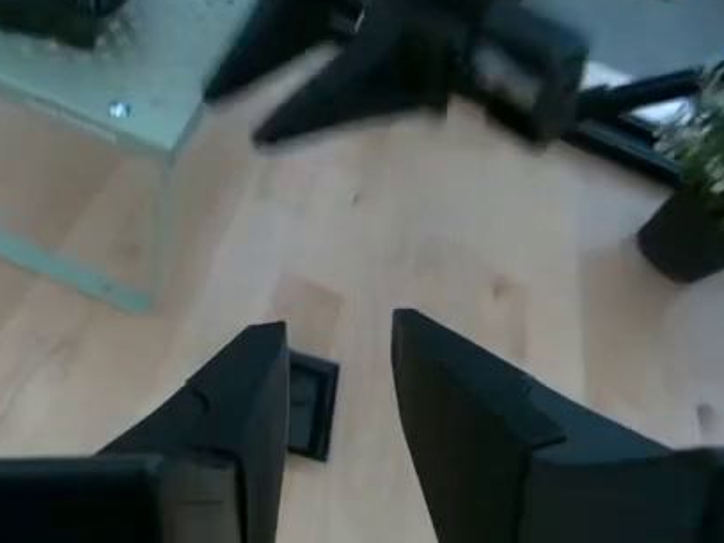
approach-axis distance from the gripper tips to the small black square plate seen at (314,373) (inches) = 8
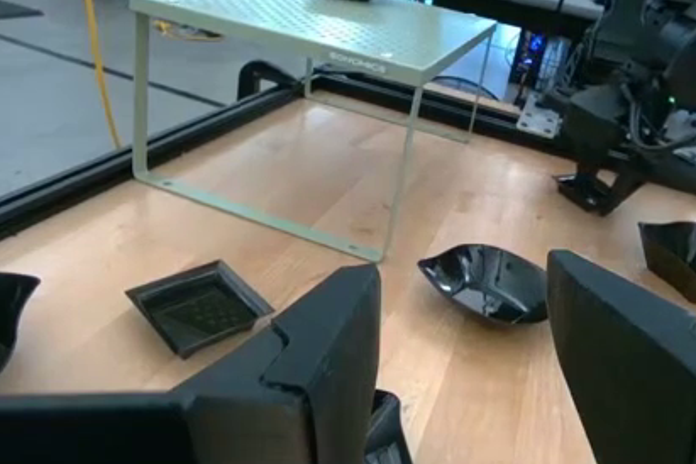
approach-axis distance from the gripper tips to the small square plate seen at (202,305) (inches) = 7
